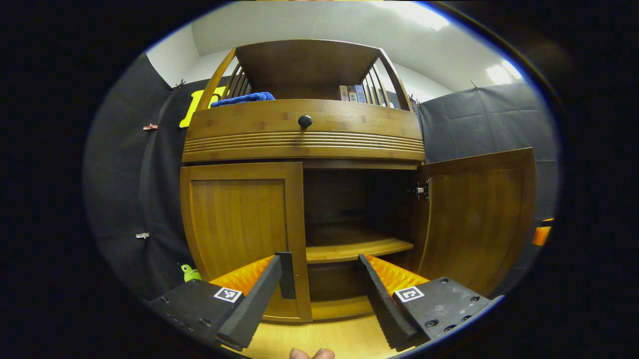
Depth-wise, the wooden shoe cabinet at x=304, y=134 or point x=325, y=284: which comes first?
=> Pretty sure it's the wooden shoe cabinet at x=304, y=134.
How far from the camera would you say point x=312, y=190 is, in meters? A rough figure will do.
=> Depth: 0.64 m.
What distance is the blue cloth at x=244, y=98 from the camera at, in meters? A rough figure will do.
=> The blue cloth at x=244, y=98 sits about 0.33 m away.
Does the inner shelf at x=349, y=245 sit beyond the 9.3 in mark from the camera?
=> Yes.
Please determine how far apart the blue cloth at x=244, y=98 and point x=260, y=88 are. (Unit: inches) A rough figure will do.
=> It's about 19 in.
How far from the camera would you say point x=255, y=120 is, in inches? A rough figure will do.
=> It's roughly 11 in from the lens.
